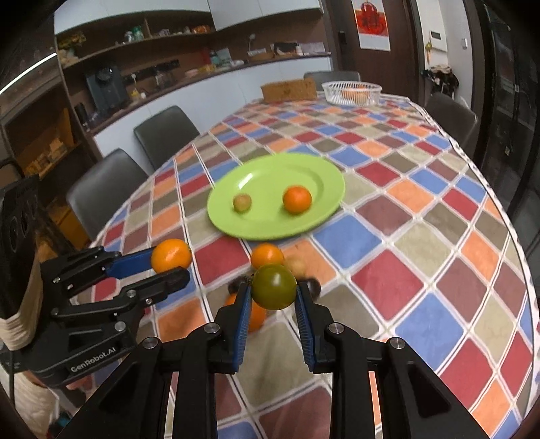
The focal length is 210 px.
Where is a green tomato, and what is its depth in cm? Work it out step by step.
Position in the image: (272, 284)
Edge pixels: (251, 287), (296, 287)
Apparent size = 296 - 251 = 45 px
Physical size ≈ 2.5 cm
Distance from the camera = focal length * physical size / apparent size = 210 * 2.5 / 45 = 11.7 cm
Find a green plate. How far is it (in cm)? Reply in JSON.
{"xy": [265, 177], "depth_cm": 37.2}
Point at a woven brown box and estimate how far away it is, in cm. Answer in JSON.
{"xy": [297, 89], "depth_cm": 78.8}
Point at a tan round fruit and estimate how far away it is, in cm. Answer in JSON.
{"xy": [242, 200], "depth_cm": 30.3}
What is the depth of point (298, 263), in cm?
21.6
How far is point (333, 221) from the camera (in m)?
0.275
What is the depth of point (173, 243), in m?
0.146
